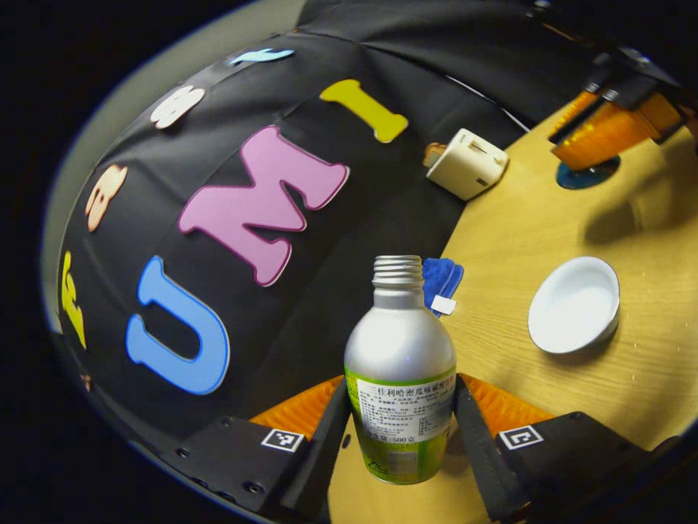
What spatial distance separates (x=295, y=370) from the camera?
0.48 m

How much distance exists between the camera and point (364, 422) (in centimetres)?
10.1

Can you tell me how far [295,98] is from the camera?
55.8 centimetres

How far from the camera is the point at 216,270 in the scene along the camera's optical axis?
1.522 ft

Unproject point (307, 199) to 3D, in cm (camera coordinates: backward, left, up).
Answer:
(-52.9, 9.9, 16.0)

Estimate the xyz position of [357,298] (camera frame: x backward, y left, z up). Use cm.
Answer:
(-53.2, -1.7, -9.1)

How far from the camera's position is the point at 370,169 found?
1.911ft

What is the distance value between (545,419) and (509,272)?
263 millimetres

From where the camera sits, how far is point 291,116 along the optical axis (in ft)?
1.81

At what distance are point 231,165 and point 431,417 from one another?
2.076 ft

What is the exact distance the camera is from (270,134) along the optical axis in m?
0.53

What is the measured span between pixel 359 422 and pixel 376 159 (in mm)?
641

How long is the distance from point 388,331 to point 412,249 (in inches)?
19.87

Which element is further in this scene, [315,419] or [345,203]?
[345,203]

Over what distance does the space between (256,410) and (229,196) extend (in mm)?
555

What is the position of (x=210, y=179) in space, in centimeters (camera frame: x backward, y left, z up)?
(-48.0, 34.7, 22.1)

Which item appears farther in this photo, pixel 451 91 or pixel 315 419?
pixel 451 91

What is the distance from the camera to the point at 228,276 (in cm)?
46.9

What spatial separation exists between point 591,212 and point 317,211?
50.6 cm

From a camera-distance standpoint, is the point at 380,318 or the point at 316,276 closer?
the point at 380,318

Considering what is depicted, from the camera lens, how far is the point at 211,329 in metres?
0.44
